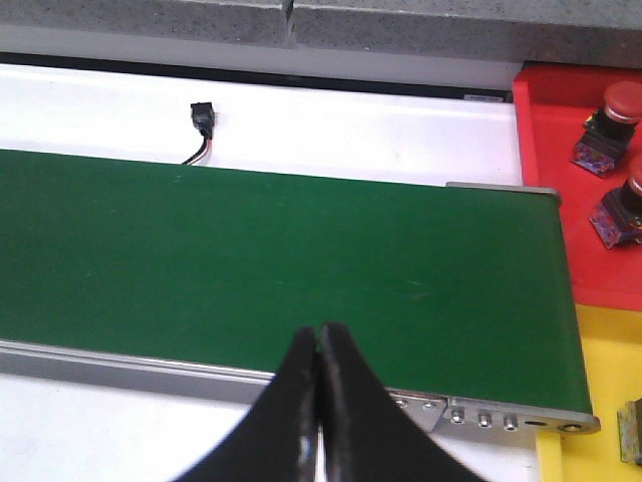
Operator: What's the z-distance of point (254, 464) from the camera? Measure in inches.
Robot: approx. 2.5 inches
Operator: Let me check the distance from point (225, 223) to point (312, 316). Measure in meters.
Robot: approx. 0.093 meters
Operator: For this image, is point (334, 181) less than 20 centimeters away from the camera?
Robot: no
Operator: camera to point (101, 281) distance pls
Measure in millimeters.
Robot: approx. 319 millimeters
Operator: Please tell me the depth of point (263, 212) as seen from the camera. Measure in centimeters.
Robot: approx. 34.4 centimeters
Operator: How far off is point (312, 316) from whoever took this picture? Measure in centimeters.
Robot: approx. 30.0 centimeters
